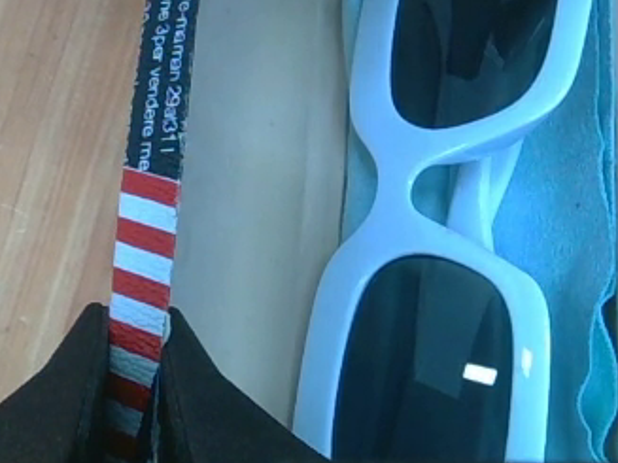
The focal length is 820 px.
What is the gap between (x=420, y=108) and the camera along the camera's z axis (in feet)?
0.55

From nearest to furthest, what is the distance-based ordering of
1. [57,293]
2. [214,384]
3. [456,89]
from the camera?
[214,384] → [456,89] → [57,293]

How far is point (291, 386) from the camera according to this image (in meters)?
0.16

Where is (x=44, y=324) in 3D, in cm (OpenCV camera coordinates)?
(-6.9, 2.4, 20.5)

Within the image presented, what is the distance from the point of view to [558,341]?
0.496 ft

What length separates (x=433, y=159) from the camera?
159mm

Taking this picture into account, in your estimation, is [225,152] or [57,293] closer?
[225,152]

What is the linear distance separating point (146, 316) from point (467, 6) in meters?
0.10

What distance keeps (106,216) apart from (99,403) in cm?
11.5

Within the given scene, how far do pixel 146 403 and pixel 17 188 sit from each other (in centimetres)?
12.1

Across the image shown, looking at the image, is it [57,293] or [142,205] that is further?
[57,293]

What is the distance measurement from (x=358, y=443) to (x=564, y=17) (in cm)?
8.5

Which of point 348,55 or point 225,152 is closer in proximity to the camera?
point 225,152

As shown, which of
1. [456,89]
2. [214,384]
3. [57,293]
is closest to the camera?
[214,384]

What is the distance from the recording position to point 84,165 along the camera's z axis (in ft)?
0.69

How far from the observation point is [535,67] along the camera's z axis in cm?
15.9

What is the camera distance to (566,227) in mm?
159

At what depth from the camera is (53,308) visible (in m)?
0.20

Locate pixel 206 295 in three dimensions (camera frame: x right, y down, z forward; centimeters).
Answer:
(-1.8, 1.1, 13.9)

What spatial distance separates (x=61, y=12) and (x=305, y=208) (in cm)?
10.3

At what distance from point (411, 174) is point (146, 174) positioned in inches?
2.22

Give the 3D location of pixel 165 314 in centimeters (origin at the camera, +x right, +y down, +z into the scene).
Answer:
(-2.1, 1.2, 11.8)

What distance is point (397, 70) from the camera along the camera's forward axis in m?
0.17
